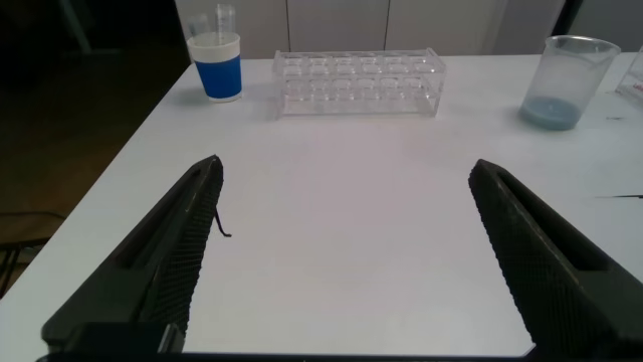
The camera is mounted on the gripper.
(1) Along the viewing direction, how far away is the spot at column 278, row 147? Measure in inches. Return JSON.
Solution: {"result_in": 16.8}
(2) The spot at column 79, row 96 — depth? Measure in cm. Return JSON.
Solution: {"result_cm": 223.6}
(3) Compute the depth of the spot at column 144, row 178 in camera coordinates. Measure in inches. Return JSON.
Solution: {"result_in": 15.1}
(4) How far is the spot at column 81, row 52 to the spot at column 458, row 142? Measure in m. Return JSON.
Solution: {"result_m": 3.496}
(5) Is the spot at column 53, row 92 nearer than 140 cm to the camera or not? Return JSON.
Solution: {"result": false}
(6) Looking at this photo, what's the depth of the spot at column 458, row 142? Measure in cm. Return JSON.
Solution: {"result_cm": 42.8}
